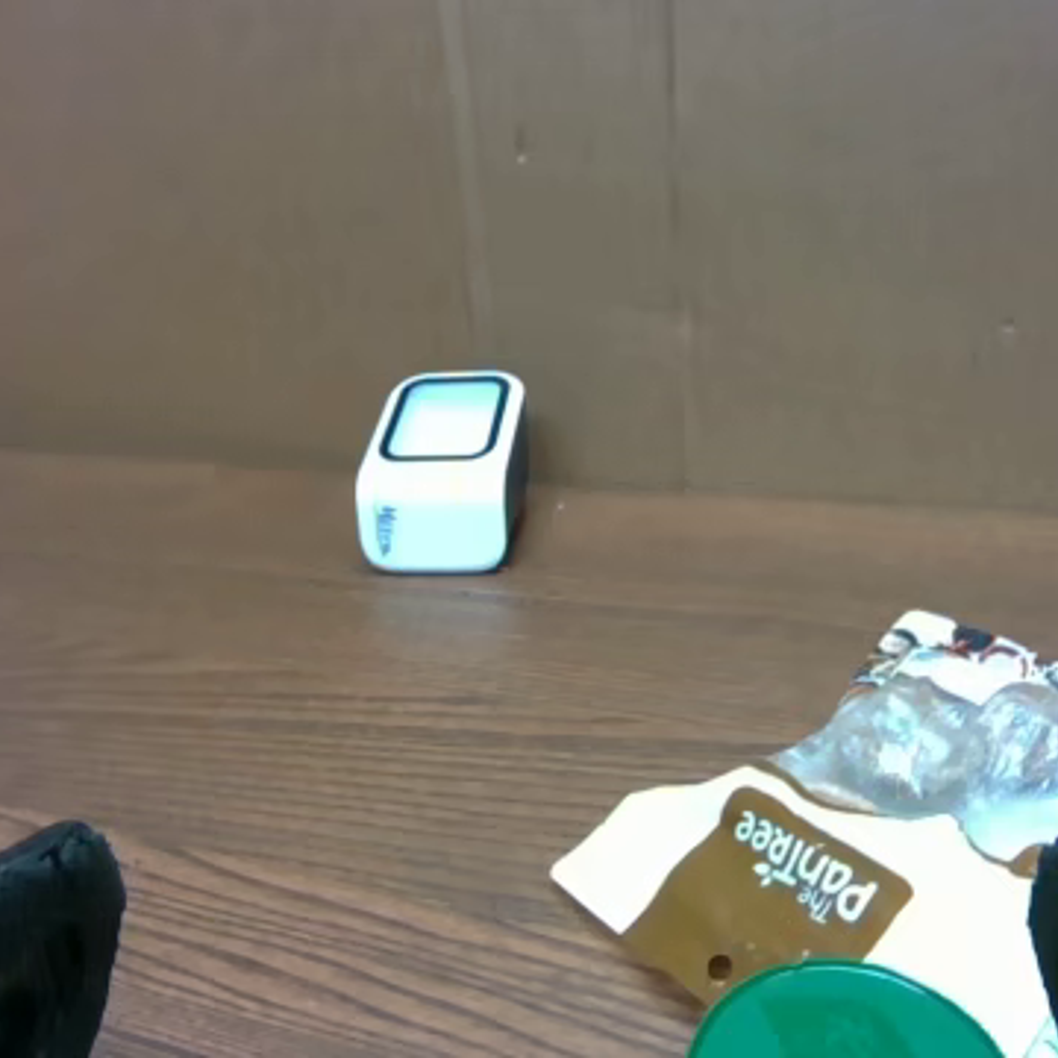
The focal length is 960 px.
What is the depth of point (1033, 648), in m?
0.448
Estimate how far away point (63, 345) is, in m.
0.812
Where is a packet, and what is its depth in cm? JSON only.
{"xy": [841, 853], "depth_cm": 29.3}
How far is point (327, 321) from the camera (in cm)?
69.9
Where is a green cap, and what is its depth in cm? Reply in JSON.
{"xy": [830, 1009], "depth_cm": 19.1}
